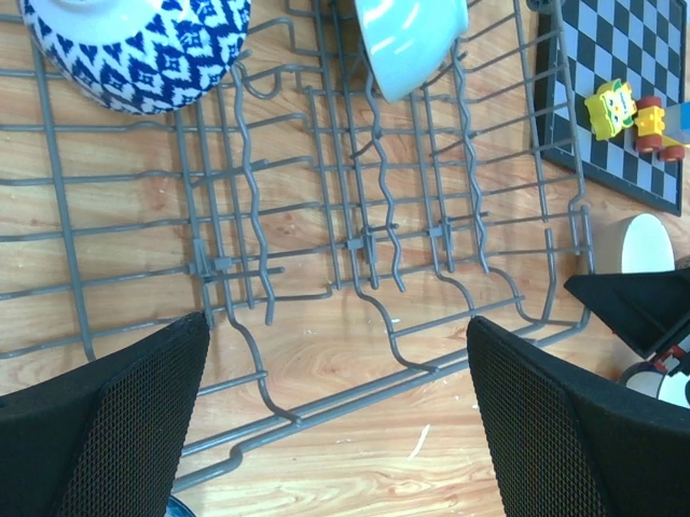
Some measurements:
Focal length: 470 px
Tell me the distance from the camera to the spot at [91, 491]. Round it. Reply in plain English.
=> I'd estimate 3 inches.
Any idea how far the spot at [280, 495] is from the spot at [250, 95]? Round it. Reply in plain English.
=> Approximately 11 inches.
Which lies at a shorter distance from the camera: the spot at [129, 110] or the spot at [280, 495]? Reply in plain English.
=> The spot at [129, 110] is nearer.
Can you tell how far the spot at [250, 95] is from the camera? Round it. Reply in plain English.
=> 13 inches or so.
